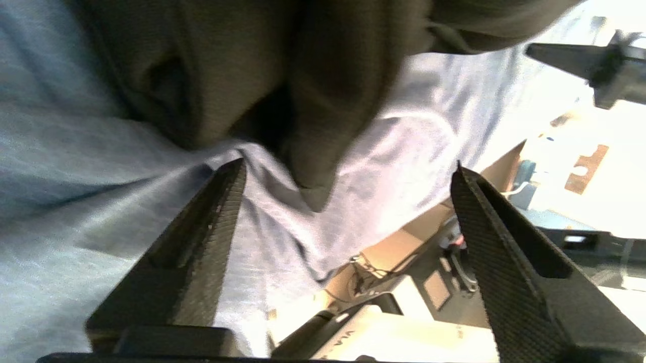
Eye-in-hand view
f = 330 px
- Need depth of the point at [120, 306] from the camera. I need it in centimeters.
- It's 6.6 cm away.
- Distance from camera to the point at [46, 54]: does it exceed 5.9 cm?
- yep
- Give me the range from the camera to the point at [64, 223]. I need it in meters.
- 0.110 m or so.
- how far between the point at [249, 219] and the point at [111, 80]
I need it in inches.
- Around 4.0 in.
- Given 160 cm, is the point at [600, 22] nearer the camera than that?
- yep
